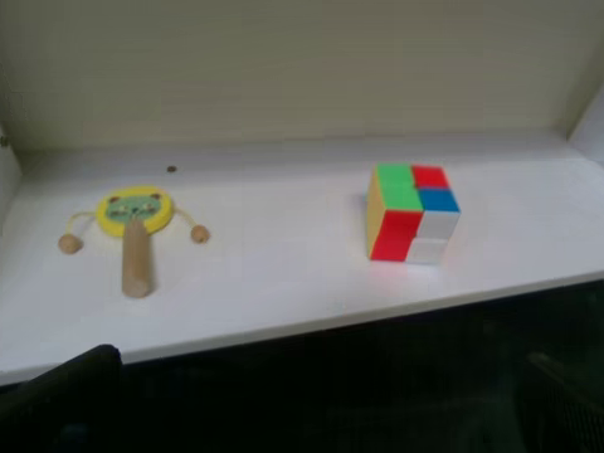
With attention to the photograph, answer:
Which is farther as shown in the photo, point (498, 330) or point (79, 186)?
point (498, 330)

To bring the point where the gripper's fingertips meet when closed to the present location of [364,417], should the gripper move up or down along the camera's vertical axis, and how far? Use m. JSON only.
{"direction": "down", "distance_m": 0.108}

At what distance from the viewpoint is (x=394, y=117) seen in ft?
1.322

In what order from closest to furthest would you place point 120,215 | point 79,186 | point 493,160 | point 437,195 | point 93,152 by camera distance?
point 437,195, point 120,215, point 79,186, point 93,152, point 493,160

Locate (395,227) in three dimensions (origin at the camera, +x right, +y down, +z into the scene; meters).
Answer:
(0.061, 0.000, 0.266)

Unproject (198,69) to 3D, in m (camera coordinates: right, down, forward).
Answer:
(-0.081, -0.123, 0.327)

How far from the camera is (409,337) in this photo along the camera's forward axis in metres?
0.349

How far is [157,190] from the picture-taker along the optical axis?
31.6cm

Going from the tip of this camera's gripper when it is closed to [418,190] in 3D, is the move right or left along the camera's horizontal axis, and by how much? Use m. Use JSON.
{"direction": "right", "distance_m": 0.073}

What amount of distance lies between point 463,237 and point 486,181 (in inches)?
3.45

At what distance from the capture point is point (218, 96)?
0.347 metres

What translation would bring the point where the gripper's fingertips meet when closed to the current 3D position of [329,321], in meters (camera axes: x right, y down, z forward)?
(0.012, 0.027, 0.155)

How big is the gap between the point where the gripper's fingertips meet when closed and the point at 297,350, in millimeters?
246

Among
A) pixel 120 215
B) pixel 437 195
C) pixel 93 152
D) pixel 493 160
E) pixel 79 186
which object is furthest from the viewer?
pixel 493 160

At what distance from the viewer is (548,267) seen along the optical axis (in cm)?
29.8

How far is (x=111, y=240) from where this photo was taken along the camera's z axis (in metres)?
0.287

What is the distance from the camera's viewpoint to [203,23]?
305mm

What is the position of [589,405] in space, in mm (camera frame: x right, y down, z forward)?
(52, 32, 71)

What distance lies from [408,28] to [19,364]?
0.357 meters

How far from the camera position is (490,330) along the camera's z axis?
1.180 ft

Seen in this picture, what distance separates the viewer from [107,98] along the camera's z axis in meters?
0.327

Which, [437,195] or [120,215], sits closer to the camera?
[437,195]

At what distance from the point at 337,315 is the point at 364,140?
0.211 meters

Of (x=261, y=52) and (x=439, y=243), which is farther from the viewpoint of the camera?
(x=261, y=52)

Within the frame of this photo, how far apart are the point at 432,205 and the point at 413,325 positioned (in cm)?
14.2

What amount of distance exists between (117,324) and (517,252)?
11.06 inches

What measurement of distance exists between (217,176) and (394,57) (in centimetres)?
18.5
